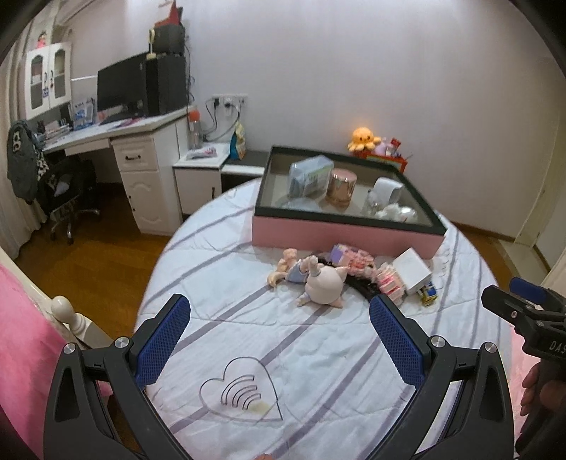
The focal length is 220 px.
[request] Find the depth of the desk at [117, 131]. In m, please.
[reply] 0.821 m
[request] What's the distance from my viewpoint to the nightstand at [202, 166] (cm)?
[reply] 111.6 cm
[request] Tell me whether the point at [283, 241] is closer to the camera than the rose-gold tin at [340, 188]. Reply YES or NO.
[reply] YES
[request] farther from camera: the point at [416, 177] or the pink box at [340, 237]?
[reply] The point at [416, 177]
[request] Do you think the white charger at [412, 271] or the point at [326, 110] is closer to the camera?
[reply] The white charger at [412, 271]
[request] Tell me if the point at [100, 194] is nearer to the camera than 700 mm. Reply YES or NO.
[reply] NO
